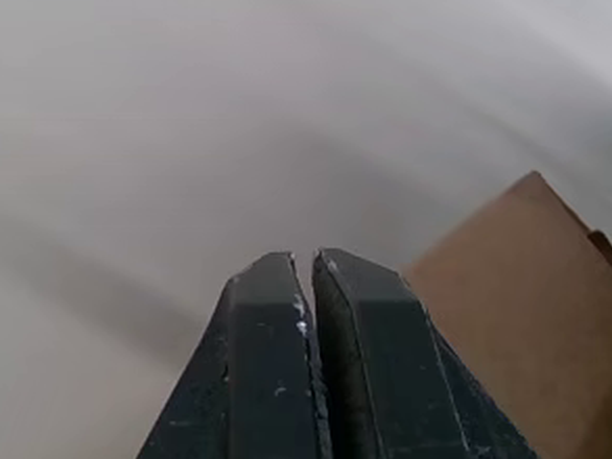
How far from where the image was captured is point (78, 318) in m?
0.152

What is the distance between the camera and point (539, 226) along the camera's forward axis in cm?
14.5

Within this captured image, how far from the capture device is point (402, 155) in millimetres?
253

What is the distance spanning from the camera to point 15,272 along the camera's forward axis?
15.1 centimetres

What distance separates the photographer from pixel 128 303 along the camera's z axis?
161 mm

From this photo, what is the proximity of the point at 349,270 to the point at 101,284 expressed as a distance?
0.290ft

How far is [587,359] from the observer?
0.130 m

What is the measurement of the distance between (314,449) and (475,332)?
71 millimetres

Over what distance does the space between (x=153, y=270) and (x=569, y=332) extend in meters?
0.082

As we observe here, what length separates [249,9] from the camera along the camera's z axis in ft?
0.826

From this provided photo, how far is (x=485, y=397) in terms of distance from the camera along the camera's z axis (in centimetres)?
7.0

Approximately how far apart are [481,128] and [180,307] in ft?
0.526

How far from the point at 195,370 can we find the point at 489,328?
69mm

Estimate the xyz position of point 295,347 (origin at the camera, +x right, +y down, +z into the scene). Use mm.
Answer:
(-1, 10, 72)

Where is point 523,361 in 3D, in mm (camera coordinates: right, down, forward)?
(33, 20, 128)

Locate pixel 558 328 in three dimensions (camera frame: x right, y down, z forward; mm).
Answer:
(39, 15, 132)

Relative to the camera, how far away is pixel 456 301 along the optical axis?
0.433 feet
